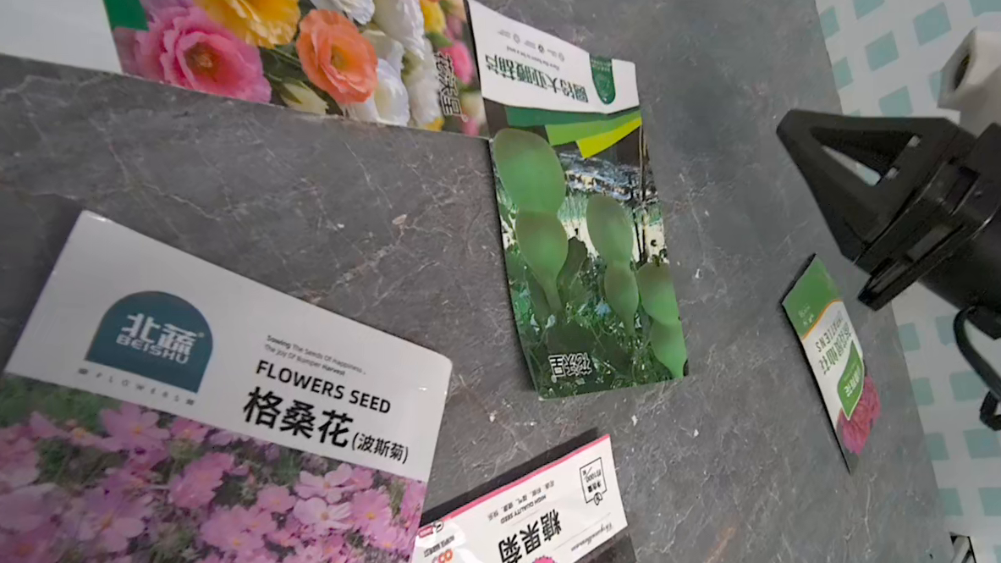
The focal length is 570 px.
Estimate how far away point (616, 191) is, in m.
0.313
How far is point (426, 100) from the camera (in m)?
0.233
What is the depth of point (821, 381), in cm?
44.0
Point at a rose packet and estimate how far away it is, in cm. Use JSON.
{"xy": [814, 305], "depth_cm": 46.2}
